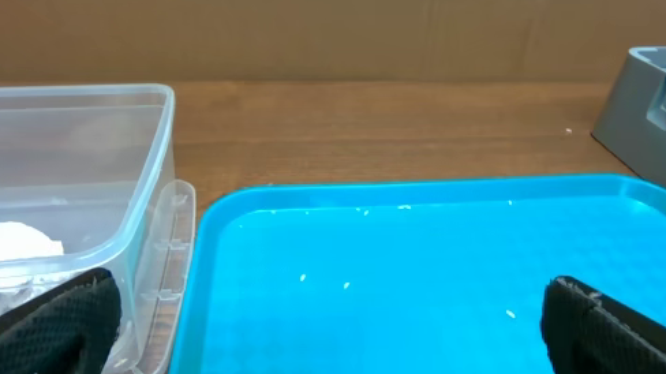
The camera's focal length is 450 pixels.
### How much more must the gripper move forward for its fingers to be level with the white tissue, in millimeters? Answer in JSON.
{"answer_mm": 146}

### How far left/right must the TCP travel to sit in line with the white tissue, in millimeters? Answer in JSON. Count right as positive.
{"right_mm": -200}

